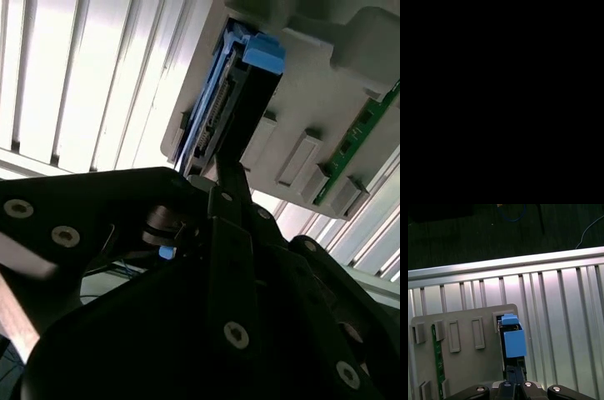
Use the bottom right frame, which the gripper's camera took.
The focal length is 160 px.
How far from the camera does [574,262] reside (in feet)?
1.082

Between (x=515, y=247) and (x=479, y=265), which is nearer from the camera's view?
(x=479, y=265)

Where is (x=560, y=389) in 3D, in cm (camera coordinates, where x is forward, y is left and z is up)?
(9.9, -3.4, -5.5)

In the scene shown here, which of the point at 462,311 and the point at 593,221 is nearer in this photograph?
the point at 462,311

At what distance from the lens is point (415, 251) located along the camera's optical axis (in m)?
1.133

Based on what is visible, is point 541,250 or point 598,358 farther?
point 541,250

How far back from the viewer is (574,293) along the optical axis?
12.89 inches

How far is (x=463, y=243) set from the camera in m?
1.144

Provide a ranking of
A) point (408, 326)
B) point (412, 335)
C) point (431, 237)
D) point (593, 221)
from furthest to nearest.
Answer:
point (593, 221)
point (431, 237)
point (408, 326)
point (412, 335)

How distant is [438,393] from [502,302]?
0.197 meters

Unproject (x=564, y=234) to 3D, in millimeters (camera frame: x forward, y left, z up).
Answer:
(1196, -430, 499)

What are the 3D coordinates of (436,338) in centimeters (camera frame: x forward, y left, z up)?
(28.6, 12.6, -6.5)

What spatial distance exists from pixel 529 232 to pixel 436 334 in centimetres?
109.8

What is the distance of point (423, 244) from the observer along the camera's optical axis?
113.6cm

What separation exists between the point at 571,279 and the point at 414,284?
314 millimetres

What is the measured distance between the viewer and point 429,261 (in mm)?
1130

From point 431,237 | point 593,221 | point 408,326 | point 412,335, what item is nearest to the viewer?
point 412,335

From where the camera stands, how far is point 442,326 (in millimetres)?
301

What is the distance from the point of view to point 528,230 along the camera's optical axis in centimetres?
117.7

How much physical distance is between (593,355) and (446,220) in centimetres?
123.5

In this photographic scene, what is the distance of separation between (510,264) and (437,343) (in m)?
0.205

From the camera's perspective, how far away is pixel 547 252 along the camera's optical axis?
1178 mm

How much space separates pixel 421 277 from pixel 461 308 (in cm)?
10.2
